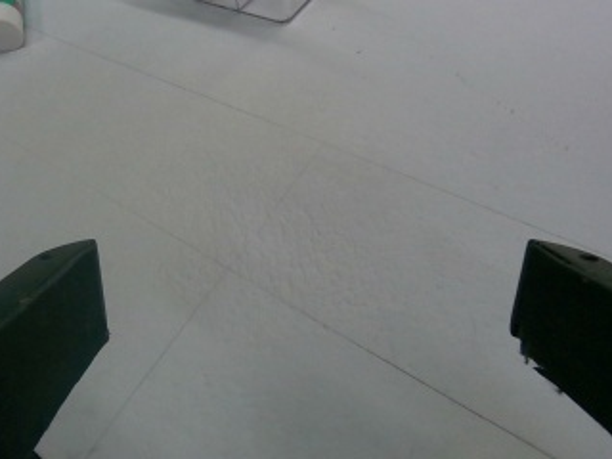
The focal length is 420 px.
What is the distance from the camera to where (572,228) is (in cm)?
20.3

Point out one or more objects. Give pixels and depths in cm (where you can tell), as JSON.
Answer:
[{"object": "holder", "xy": [257, 8]}, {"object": "glue stick", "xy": [6, 23], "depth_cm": 29.1}]

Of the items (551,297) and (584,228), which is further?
(584,228)

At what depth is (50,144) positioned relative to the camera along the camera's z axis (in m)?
0.251

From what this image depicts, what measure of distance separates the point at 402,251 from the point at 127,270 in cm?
13.5

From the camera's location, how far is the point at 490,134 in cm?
23.5

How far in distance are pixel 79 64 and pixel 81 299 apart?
0.282 m

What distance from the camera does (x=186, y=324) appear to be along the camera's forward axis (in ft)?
0.608

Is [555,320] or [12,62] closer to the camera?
[555,320]

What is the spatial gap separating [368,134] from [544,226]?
99 millimetres

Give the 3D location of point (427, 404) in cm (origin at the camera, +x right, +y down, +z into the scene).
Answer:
(4.7, 6.8, 16.5)

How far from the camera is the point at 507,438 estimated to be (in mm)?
158

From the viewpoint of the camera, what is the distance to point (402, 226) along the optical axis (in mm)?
207

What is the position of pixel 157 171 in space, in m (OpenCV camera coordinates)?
(-0.086, -0.034, 0.234)

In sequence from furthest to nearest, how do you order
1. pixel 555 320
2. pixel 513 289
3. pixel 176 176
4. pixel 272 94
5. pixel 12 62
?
pixel 12 62 > pixel 272 94 > pixel 176 176 > pixel 513 289 > pixel 555 320

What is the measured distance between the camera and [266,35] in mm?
294

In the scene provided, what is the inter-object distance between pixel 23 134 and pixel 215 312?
0.619 ft

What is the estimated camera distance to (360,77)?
265 mm
